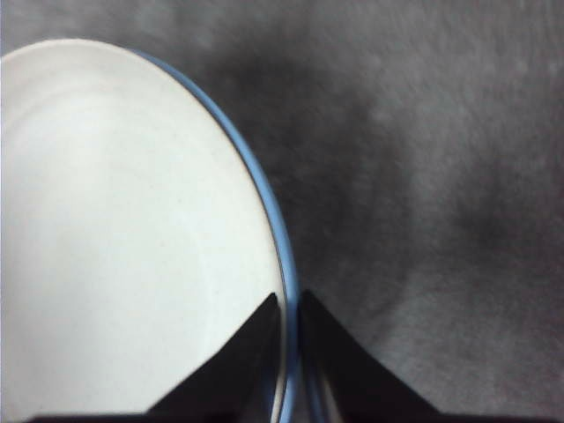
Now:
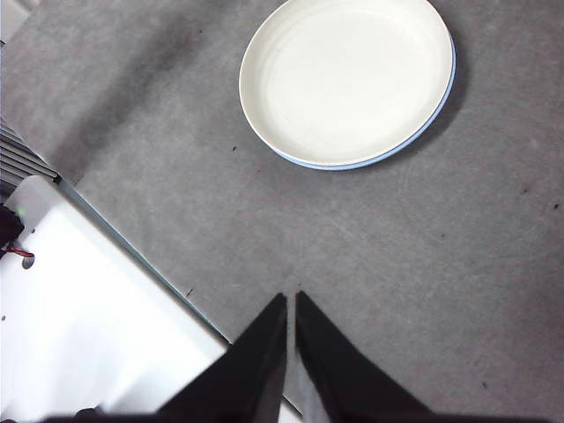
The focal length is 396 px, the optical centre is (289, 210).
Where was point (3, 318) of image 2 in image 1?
out of view
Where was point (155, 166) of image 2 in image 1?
out of view
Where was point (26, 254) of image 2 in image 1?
out of view
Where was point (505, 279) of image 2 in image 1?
out of view
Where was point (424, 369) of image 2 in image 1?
out of view
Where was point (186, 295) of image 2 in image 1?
out of view
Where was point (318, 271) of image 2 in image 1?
out of view
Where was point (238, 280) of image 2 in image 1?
out of view
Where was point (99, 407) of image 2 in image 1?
out of view
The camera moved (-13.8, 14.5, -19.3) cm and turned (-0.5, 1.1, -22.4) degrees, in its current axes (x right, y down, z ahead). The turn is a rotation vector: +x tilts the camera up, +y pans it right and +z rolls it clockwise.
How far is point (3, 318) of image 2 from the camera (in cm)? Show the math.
Match in image 1: out of view, so can't triangulate
Depth by eye ≈ 45.6 cm
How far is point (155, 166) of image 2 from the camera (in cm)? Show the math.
Match in image 1: out of view, so can't triangulate
Depth by eye ≈ 45.7 cm
